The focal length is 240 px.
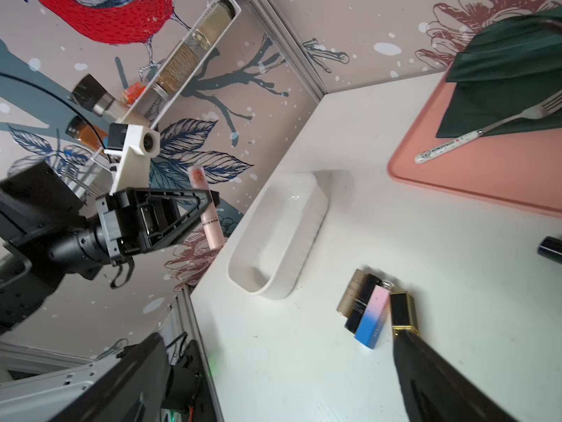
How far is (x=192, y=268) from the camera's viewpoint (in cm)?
74.7

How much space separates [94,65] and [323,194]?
0.577m

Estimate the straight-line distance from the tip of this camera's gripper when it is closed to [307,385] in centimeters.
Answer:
29.6

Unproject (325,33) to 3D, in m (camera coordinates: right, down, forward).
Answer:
(0.116, -0.435, 0.619)

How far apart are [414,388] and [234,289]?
0.511 meters

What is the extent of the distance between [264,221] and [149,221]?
0.316 m

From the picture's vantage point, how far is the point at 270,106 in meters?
0.742

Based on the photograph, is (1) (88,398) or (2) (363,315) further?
(2) (363,315)

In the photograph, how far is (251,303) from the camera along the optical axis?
1.617 ft

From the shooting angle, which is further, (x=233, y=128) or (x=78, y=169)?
(x=233, y=128)

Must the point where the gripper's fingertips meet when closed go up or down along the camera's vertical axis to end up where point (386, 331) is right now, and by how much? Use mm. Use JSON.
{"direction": "down", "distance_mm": 90}

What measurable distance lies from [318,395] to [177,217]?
0.281m

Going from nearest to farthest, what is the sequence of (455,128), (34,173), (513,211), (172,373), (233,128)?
(34,173) → (513,211) → (455,128) → (172,373) → (233,128)

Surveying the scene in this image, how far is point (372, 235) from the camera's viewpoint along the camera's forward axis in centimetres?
37.8

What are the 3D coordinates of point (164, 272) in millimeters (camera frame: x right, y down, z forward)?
(-349, 169, 709)

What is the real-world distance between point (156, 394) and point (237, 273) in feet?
1.369

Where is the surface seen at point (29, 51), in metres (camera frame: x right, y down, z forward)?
(-0.513, -0.303, 0.476)

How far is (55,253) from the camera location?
270 mm

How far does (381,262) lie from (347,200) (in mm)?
140

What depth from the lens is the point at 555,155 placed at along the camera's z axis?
0.265 meters

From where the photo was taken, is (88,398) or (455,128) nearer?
(88,398)

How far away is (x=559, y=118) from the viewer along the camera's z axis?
274 mm

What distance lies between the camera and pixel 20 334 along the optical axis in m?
0.580

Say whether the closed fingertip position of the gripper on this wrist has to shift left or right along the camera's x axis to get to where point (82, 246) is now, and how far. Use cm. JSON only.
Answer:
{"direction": "left", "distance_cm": 22.3}

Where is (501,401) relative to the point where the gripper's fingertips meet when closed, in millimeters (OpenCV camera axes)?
(193, 105, 113)

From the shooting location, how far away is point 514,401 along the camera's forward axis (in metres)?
0.204

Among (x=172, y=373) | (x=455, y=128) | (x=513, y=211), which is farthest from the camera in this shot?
(x=172, y=373)
